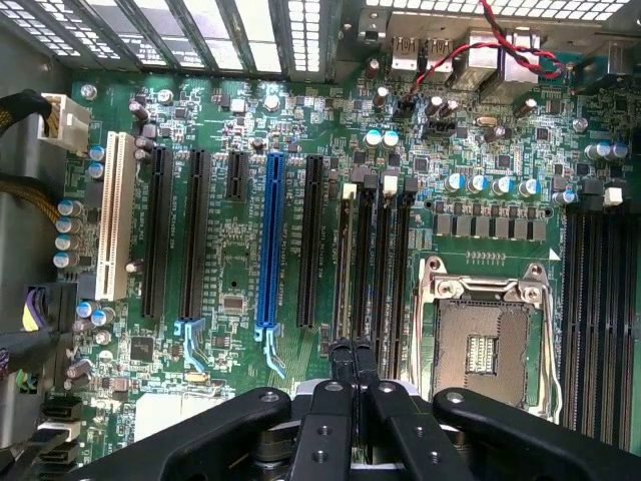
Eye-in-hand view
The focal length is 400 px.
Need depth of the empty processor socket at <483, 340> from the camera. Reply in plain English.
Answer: The camera is separated from the empty processor socket at <483, 340> by 0.21 metres.
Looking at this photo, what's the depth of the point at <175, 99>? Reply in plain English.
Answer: The distance from the camera to the point at <175, 99> is 0.21 metres.
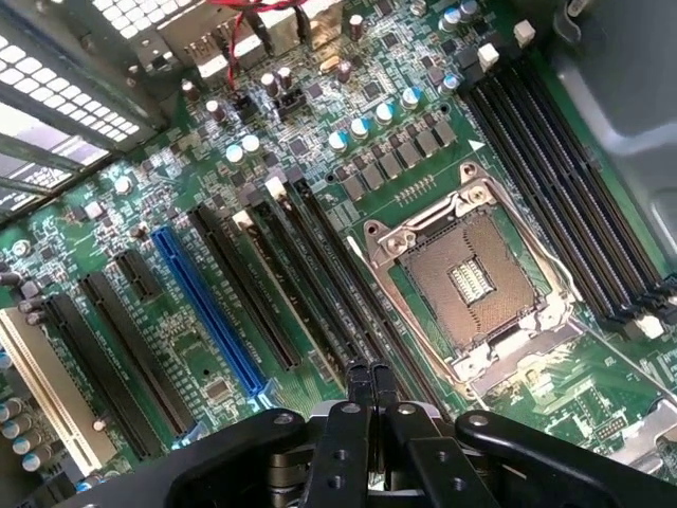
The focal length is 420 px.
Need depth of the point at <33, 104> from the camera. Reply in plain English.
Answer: The camera is separated from the point at <33, 104> by 0.14 metres.
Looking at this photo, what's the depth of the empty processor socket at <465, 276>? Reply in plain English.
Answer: The distance from the camera to the empty processor socket at <465, 276> is 0.21 metres.
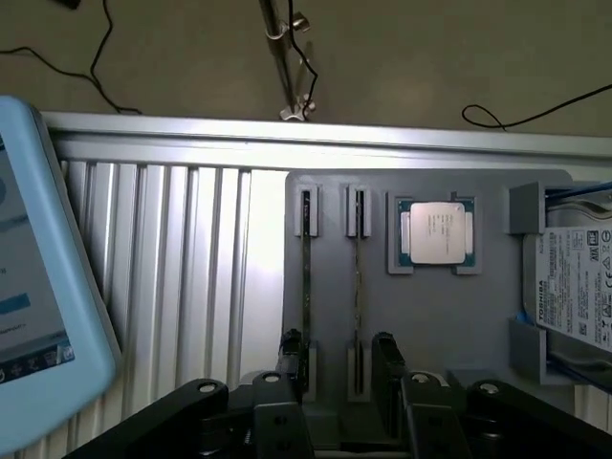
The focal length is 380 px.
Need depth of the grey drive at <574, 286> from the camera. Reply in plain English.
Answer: The camera is separated from the grey drive at <574, 286> by 0.21 metres.
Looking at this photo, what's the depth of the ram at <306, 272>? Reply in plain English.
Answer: The distance from the camera to the ram at <306, 272> is 0.27 metres.
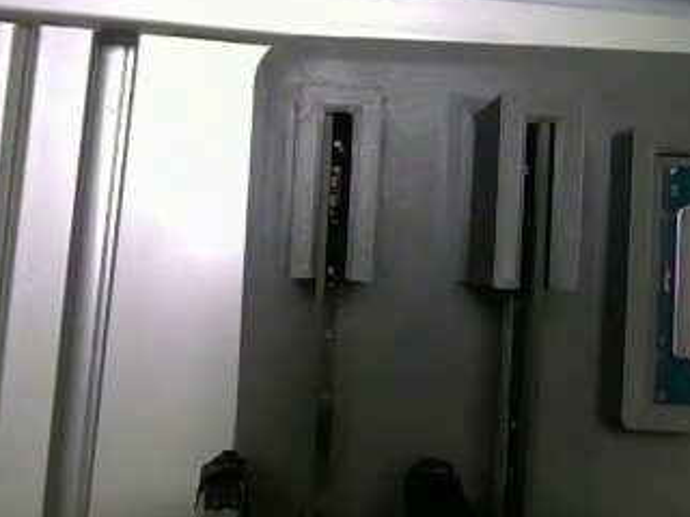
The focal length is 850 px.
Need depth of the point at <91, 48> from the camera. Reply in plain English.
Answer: The camera is separated from the point at <91, 48> by 0.18 metres.
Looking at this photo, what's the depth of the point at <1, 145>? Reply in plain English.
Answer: The distance from the camera to the point at <1, 145> is 0.18 metres.
